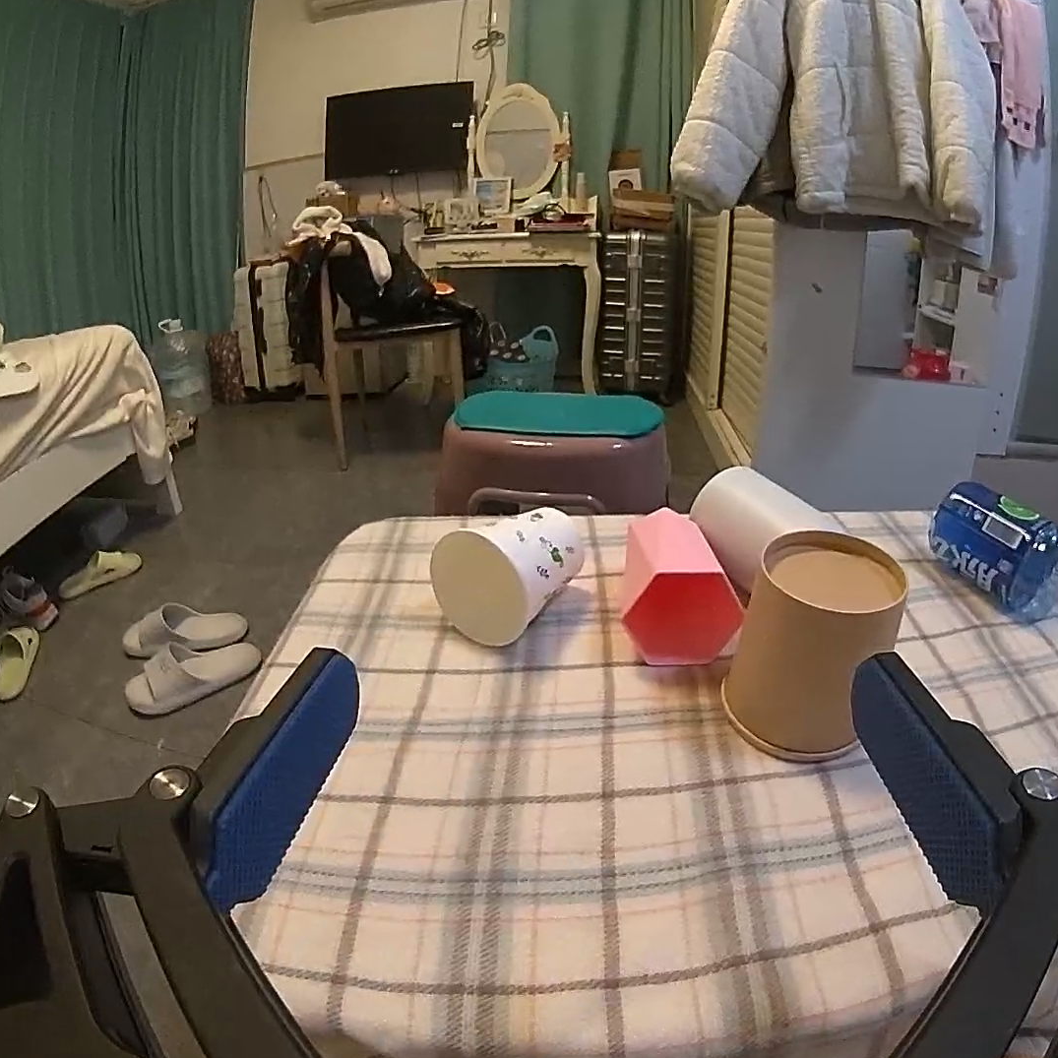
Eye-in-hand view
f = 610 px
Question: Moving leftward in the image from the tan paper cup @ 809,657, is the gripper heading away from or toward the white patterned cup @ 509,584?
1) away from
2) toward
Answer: 2

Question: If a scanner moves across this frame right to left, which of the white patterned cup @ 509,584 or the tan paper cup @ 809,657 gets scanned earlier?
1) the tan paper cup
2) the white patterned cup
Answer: 1

